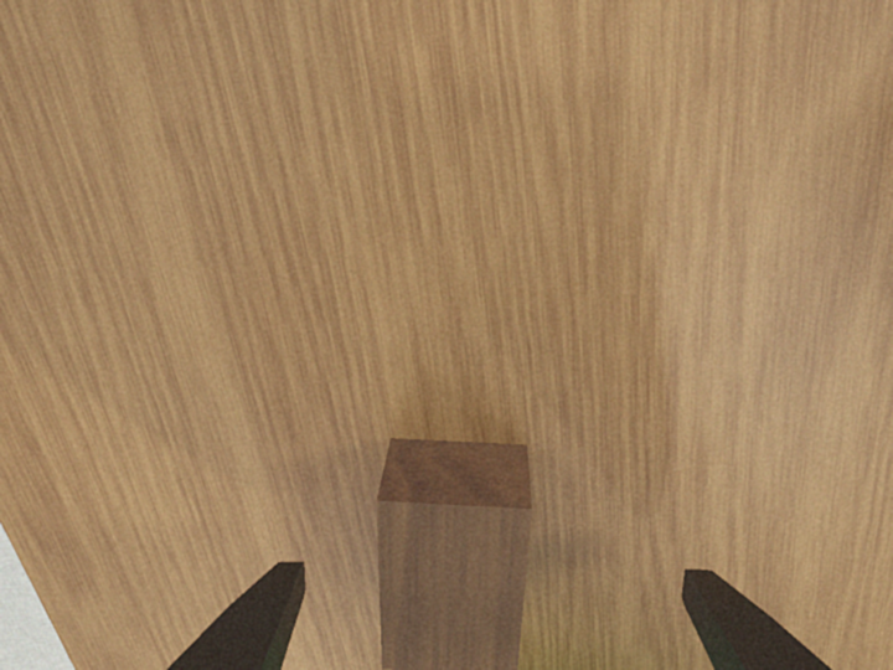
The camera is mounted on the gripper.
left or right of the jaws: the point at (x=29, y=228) left
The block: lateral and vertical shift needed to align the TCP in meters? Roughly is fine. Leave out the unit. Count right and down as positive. [-0.01, -0.01]
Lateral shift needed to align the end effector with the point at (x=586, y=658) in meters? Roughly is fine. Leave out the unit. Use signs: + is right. +0.03
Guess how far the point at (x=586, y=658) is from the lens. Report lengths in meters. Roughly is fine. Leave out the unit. 0.19
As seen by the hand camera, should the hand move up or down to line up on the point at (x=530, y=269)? up
